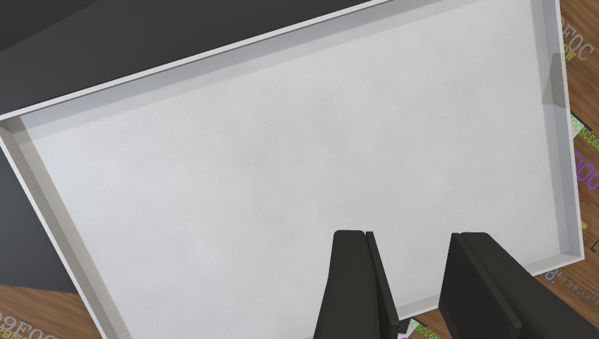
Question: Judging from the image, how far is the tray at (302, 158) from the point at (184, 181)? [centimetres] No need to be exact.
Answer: 6 centimetres.

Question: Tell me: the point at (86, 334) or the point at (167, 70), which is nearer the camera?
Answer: The point at (167, 70).

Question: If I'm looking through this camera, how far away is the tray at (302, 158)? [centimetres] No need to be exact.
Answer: 20 centimetres.

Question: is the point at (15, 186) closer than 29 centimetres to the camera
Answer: Yes.

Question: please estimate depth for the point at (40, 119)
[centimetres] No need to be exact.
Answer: 18 centimetres.

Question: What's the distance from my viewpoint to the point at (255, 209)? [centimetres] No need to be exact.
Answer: 21 centimetres.

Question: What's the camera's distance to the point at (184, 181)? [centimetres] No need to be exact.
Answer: 20 centimetres.

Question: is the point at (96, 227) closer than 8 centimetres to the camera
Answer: No.

